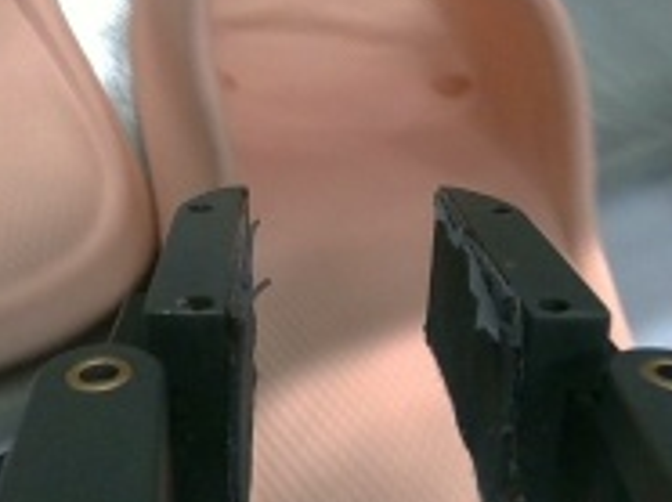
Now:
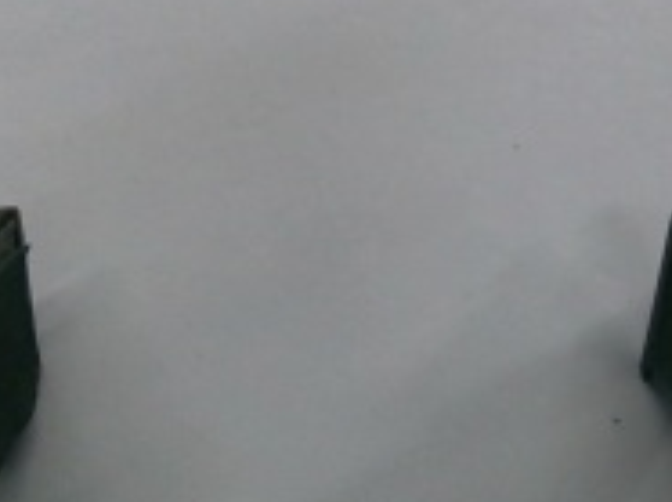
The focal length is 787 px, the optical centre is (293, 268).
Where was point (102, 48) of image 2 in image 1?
out of view
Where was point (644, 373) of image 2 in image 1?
on the gripper
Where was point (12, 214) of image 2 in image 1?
on the gripper
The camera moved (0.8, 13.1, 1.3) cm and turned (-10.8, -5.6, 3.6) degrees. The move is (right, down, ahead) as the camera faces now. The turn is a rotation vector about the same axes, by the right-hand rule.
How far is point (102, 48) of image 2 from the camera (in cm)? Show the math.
In image 1: out of view, so can't triangulate
Depth ~ 12.7 cm
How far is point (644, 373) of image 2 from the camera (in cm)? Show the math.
In image 1: it moves with the camera, so can't triangulate
Depth ~ 10.4 cm
